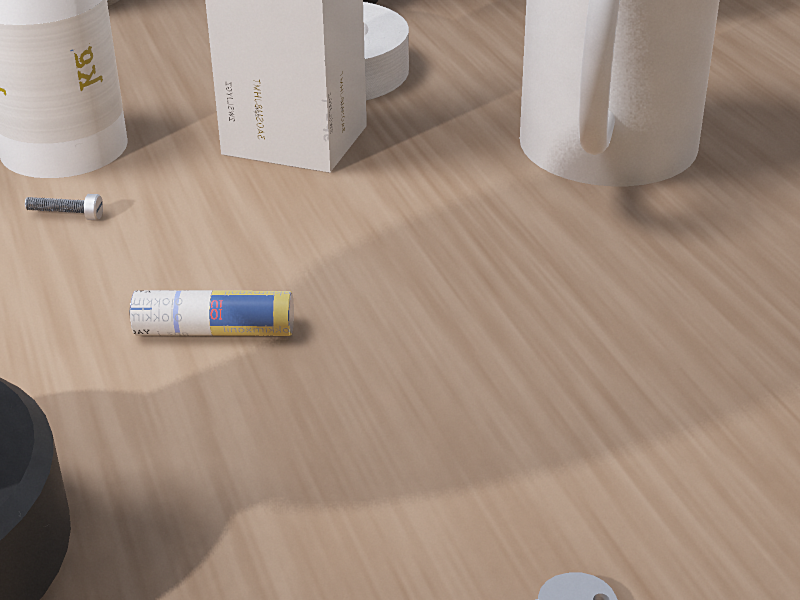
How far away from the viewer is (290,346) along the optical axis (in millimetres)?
406

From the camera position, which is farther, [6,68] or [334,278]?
[6,68]

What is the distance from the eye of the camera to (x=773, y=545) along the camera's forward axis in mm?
334

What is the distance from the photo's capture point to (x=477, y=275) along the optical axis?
1.433ft

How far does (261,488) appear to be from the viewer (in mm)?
354

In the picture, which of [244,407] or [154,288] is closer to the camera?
[244,407]

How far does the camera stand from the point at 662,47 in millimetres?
453

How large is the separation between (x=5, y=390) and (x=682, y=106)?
266 mm

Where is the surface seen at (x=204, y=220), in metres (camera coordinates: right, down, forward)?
(-0.071, -0.029, 0.467)

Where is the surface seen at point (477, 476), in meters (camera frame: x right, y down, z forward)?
(0.021, 0.049, 0.357)

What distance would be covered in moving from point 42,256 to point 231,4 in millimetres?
113

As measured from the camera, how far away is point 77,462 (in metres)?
0.363

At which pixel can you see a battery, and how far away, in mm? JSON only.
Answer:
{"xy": [212, 313], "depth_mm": 401}

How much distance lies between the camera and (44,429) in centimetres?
32.5

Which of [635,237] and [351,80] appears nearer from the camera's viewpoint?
[635,237]

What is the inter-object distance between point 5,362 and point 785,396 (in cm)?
23.8

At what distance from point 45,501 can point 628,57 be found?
25.7 cm

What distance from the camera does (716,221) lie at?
1.520 ft
